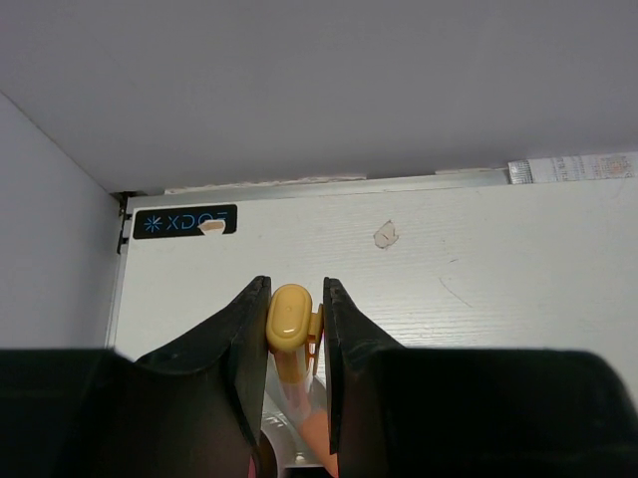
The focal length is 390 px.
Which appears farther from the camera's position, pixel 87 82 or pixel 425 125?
pixel 425 125

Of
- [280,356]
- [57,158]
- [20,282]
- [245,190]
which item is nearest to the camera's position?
[280,356]

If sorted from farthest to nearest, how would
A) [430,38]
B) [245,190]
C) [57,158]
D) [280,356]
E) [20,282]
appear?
[245,190] > [57,158] > [20,282] > [430,38] > [280,356]

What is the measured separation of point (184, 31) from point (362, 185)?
237 mm

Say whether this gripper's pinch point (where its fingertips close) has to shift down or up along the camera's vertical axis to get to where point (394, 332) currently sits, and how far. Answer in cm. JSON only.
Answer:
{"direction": "down", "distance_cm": 6.6}

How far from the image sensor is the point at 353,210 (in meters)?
0.413

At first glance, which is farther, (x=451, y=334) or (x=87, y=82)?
(x=451, y=334)

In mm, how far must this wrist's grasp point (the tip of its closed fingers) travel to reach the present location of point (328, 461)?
151

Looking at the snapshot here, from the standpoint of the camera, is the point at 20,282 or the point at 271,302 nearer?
the point at 271,302

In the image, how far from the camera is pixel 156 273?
1.301 feet

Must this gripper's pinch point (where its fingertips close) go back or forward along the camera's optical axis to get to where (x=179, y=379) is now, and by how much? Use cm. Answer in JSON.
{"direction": "back", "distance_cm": 9.8}

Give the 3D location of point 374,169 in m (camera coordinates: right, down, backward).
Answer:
(0.071, -0.083, -0.444)

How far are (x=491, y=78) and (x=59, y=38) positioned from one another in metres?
0.330

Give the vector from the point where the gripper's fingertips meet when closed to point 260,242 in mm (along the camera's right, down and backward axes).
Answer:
(-47, -17, -255)

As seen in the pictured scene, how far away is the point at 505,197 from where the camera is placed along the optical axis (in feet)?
1.345

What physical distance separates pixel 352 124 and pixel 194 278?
21.5 cm

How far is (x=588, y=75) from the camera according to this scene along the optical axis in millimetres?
326

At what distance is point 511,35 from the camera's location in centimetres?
28.6

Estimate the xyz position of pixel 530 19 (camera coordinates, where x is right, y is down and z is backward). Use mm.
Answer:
(155, -158, -274)

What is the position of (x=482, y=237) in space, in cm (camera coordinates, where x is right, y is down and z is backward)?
(17.3, -0.5, -39.4)

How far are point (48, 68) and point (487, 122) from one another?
1.242ft

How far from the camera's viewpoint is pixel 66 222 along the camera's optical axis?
37.3 centimetres

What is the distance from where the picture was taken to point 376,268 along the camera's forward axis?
0.387 metres

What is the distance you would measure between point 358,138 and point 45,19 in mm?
263

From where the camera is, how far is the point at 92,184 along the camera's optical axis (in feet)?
1.386

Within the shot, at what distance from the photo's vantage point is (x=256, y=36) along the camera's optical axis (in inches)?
10.83

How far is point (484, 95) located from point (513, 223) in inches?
5.32
